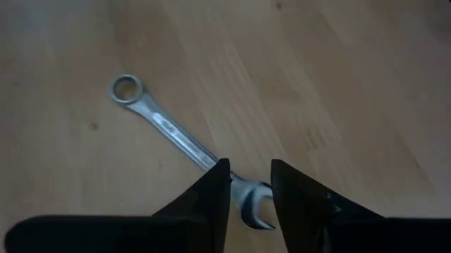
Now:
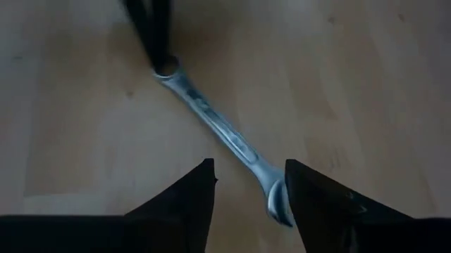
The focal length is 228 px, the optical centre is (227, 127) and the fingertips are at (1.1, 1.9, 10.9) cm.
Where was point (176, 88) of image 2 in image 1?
[141, 111]
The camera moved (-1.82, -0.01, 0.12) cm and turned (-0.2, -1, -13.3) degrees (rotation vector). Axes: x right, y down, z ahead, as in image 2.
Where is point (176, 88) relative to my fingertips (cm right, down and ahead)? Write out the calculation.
In image 1: (141, 111)
Lens distortion: small
With the camera's turn undone = (141, 111) rotated by (0.2, 1, 13.3) degrees = (151, 92)
Parallax in x = 151 - 176 = -25 px
Pixels from centre = 151 - 227 = -76 px
Depth = (focal length * move right - pixels from centre * move ahead) / parallax = (228 * (-1.82) - (-76) * 0.12) / (-25) = (-414.96 - (-9.12)) / (-25) = -405.84 / (-25) = 16.2 cm
Right of the camera = (x - centre x) * depth / focal length = (176 - 227) * 16.2 / 228 = -3.6 cm
Down from the camera = (y - centre y) * depth / focal length = (88 - 127) * 16.2 / 228 = -2.8 cm
From the fingertips = (right, down, depth) - fingertips = (-3.6, -2.8, 16.2) - (1.1, 1.9, 10.9) = (-4.7, -4.7, 5.3) cm
If I closed now, would that point be between the fingertips? no
